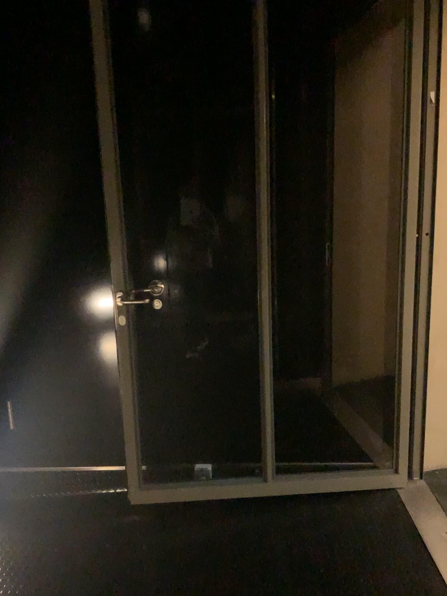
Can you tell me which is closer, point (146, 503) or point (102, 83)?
point (102, 83)

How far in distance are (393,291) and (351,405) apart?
64 centimetres

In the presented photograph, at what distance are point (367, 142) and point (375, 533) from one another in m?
1.74

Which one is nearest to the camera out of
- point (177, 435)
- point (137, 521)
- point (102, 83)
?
point (102, 83)

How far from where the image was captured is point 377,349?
97.3 inches

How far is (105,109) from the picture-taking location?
2.16 meters

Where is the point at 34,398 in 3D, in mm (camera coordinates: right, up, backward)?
(-999, -568, -2643)

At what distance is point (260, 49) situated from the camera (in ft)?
6.88

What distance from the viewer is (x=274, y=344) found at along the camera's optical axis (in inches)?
97.5

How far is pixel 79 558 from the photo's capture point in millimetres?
2199

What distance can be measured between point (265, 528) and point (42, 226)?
1.79 metres

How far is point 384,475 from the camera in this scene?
254 centimetres

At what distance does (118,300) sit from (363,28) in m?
1.67

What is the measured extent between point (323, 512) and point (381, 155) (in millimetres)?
1677

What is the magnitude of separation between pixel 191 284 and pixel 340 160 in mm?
924

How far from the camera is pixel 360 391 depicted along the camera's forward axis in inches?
100.0

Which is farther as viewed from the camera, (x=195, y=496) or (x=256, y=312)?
(x=195, y=496)

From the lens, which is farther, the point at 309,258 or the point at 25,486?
the point at 25,486

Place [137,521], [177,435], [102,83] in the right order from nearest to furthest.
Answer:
[102,83], [137,521], [177,435]

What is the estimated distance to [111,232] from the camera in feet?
7.30

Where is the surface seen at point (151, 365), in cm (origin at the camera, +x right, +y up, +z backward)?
(-37, -38, -256)

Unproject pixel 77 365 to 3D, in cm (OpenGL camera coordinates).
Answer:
(-76, -39, -259)

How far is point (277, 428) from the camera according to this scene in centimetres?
260
